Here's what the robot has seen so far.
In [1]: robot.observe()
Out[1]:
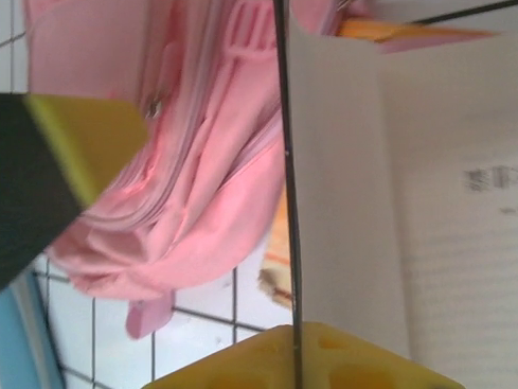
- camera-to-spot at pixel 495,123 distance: 0.20 m
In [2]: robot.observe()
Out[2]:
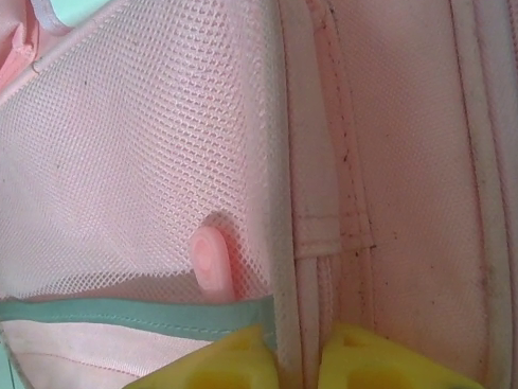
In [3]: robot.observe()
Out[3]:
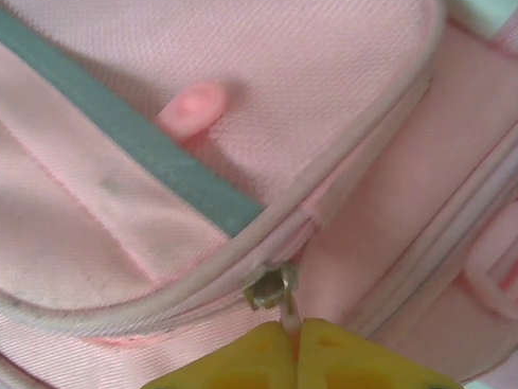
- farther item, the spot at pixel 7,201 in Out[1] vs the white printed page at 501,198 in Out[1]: the white printed page at 501,198 in Out[1]
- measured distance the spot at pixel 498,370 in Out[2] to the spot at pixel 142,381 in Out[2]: 0.08 m
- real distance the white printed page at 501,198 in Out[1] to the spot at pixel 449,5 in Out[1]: 0.11 m
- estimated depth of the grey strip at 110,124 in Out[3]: 0.13 m
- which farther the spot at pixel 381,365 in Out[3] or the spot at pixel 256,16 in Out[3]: the spot at pixel 256,16 in Out[3]
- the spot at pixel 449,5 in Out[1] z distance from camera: 0.22 m
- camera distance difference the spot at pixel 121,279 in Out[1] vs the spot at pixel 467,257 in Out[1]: 0.11 m
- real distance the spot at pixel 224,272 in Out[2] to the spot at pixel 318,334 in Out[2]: 0.03 m
